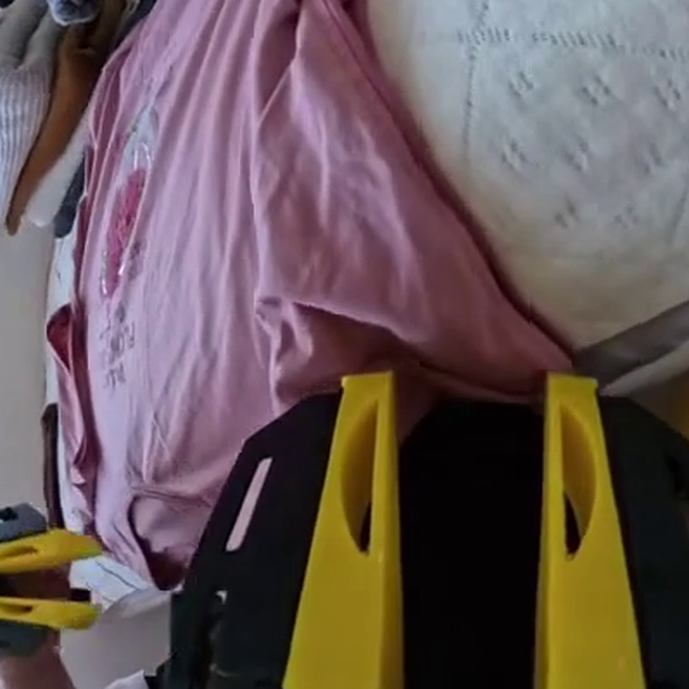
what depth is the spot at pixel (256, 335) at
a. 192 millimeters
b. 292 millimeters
a.
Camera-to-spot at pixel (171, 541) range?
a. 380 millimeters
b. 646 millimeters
a.
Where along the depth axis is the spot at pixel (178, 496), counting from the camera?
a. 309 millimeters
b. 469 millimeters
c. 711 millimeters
a.
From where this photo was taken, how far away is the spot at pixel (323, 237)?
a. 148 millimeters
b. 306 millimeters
a.
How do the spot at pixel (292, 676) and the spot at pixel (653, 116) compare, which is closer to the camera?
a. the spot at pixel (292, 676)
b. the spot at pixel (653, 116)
a.
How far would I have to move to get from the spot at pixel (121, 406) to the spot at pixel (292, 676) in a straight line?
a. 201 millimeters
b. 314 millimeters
b.
